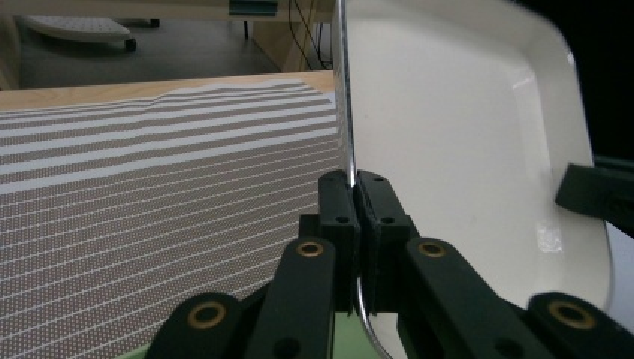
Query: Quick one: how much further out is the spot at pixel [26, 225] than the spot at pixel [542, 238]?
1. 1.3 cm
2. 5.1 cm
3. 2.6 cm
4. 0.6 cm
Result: 2. 5.1 cm
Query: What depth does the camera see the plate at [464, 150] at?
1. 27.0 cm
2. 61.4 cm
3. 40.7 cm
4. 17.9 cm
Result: 4. 17.9 cm
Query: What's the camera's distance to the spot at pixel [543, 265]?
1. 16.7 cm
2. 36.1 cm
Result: 1. 16.7 cm
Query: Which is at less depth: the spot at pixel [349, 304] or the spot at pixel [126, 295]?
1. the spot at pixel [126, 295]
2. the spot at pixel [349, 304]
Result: 2. the spot at pixel [349, 304]
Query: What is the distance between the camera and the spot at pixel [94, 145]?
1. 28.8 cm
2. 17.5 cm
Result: 1. 28.8 cm
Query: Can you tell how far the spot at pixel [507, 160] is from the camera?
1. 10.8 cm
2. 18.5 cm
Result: 2. 18.5 cm
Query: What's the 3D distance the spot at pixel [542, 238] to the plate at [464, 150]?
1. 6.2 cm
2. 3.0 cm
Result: 1. 6.2 cm
